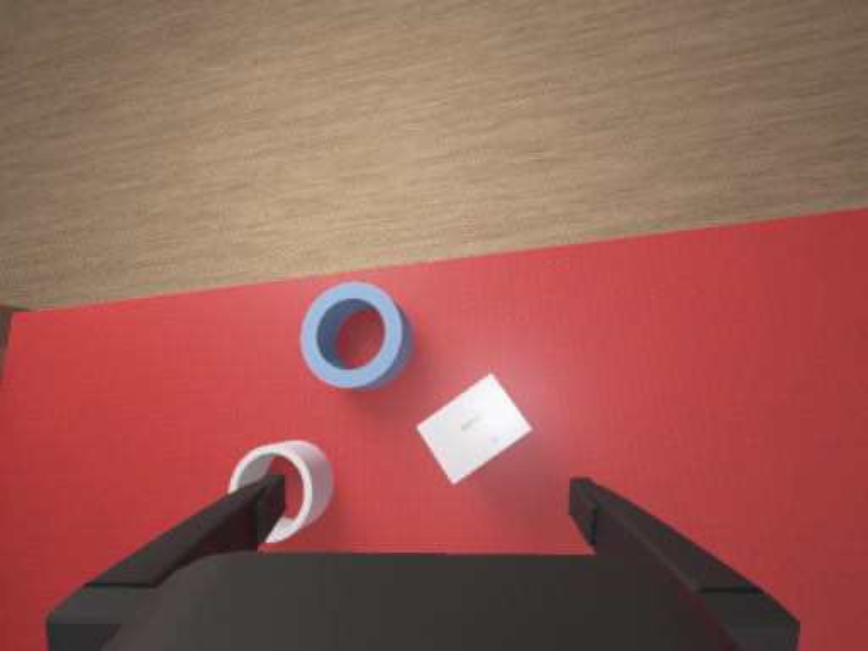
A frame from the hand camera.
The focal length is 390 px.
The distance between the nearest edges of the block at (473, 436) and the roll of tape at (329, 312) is 6.5 cm.
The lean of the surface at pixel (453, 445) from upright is 90 deg.
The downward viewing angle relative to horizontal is 75 deg.
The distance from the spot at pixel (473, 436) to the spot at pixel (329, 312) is 20.4 cm.
